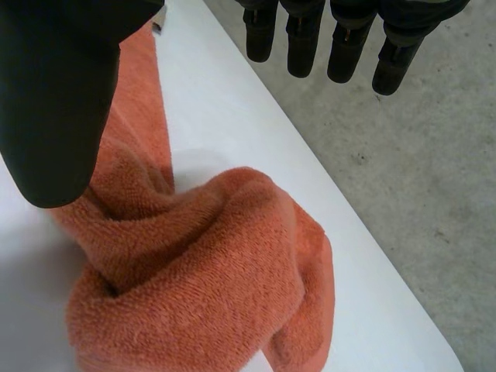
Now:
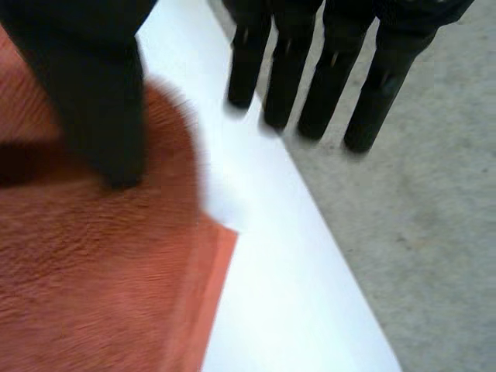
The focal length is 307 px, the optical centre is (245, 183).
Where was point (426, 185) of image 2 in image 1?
[456, 182]
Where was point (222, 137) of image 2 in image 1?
[268, 163]
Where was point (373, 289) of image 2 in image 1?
[418, 283]
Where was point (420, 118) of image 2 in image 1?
[441, 122]
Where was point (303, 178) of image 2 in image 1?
[339, 188]
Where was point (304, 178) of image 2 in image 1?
[340, 188]
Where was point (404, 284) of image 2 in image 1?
[448, 275]
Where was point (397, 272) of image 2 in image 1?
[439, 264]
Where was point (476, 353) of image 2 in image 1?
out of view
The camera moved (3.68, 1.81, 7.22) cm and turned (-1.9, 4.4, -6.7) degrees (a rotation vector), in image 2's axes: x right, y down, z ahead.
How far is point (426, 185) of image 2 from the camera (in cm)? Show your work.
In image 1: (456, 182)
Lens distortion: small
With the camera's turn undone = (456, 182) rotated by (1.9, -4.4, 6.7) degrees = (422, 194)
Shift in y = 194 - 185 = 9 px, too small to triangulate
Estimated depth ≈ 49.8 cm
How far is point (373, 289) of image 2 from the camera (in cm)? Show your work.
In image 1: (418, 283)
Lens distortion: small
With the camera's turn undone = (418, 283) rotated by (1.9, -4.4, 6.7) degrees = (375, 286)
Shift in y = 286 - 289 = -3 px, too small to triangulate
Estimated depth ≈ 56.2 cm
